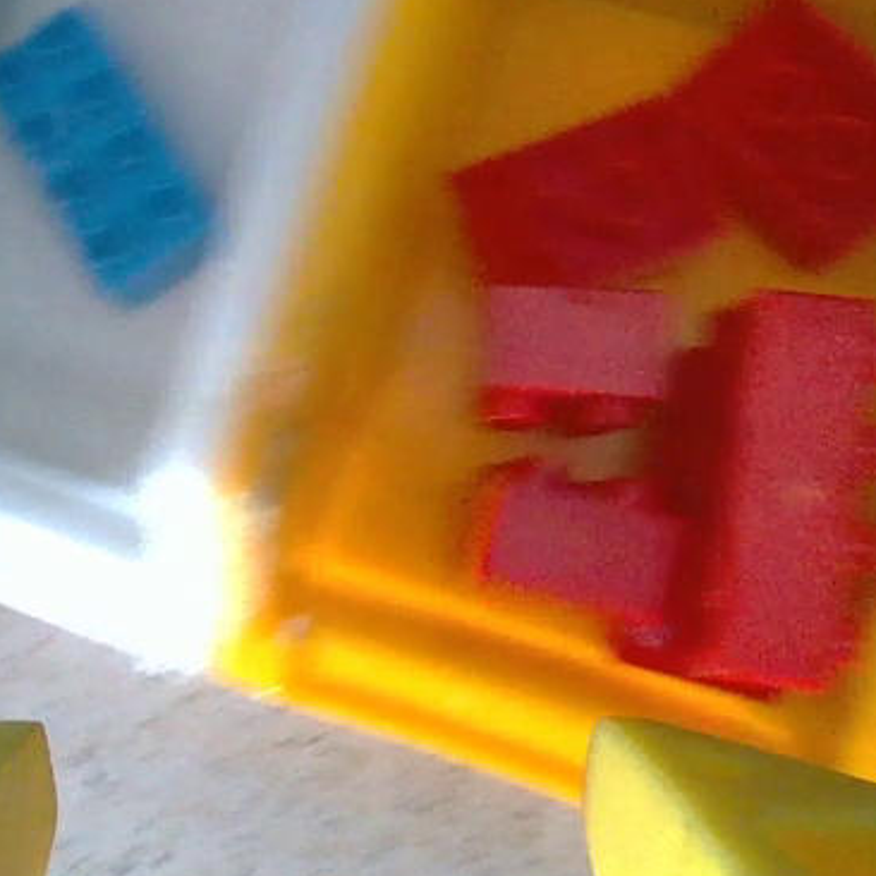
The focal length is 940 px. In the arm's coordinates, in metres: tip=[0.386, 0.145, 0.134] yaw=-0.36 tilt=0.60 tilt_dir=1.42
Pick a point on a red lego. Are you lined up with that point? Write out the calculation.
Red lego: pixel (822, 144)
Where the gripper would land if lowered straight down: (377, 661)
Gap right in the image ≈ 0.089 m
Gap up in the image ≈ 0.099 m
Image right, in the arm's axes = (cos(yaw), sin(yaw)) = (cos(-0.36), sin(-0.36)) = (0.936, -0.352)
Image up, in the arm's axes = (-sin(yaw), cos(yaw)) = (0.352, 0.936)
Move = gap right × image right + gap up × image up = 0.089 × (0.936, -0.352) + 0.099 × (0.352, 0.936) = (0.118, 0.061) m
Target = tip + move = (0.386, 0.145) + (0.118, 0.061) = (0.504, 0.206) m
Distance to move = √(0.118² + 0.061²) = 0.133 m
Lined up (within 0.02 m)? 0.133 ≥ 0.02, so no
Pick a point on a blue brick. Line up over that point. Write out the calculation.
Blue brick: pixel (132, 204)
Where the gripper would land if lowered straight down: (377, 661)
Gap right in the image ≈ -0.054 m
Gap up in the image ≈ 0.096 m
Image right, in the arm's axes = (cos(yaw), sin(yaw)) = (cos(-0.36), sin(-0.36)) = (0.936, -0.352)
Image up, in the arm's axes = (-sin(yaw), cos(yaw)) = (0.352, 0.936)
Move = gap right × image right + gap up × image up = -0.054 × (0.936, -0.352) + 0.096 × (0.352, 0.936) = (-0.017, 0.109) m
Target = tip + move = (0.386, 0.145) + (-0.017, 0.109) = (0.369, 0.254) m
Distance to move = √((-0.017)² + 0.109²) = 0.110 m
Lined up before moving (within 0.02 m)? 0.110 ≥ 0.02, so no
